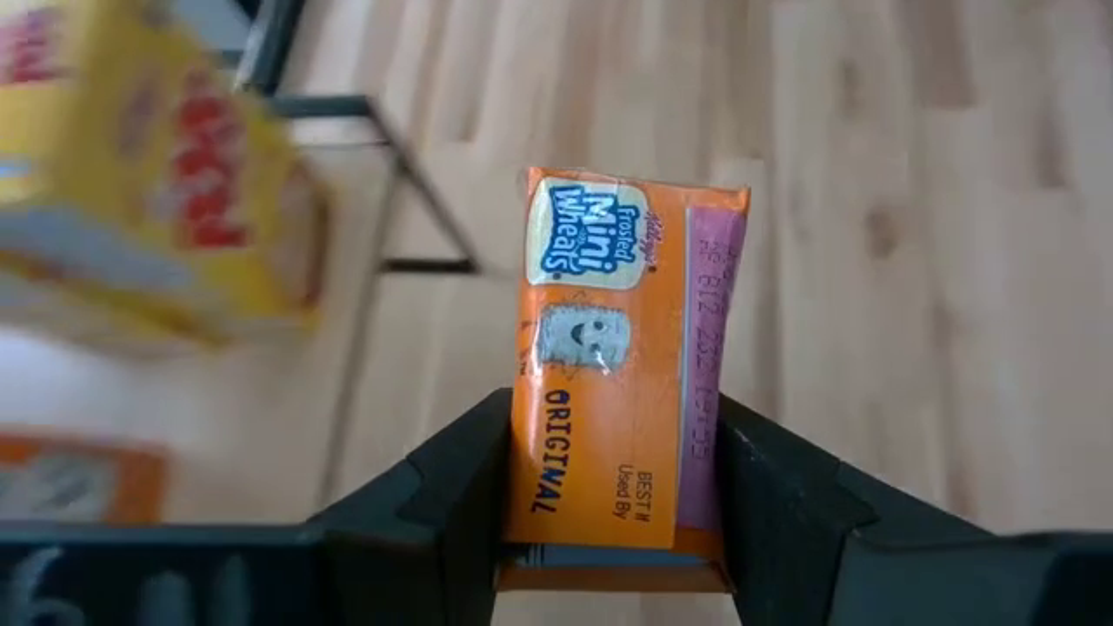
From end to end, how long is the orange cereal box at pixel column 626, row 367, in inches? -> Looks like 2.7 inches.
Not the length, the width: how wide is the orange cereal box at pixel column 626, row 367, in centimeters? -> About 3.2 centimeters.
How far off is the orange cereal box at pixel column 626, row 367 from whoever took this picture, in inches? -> That's 3.5 inches.
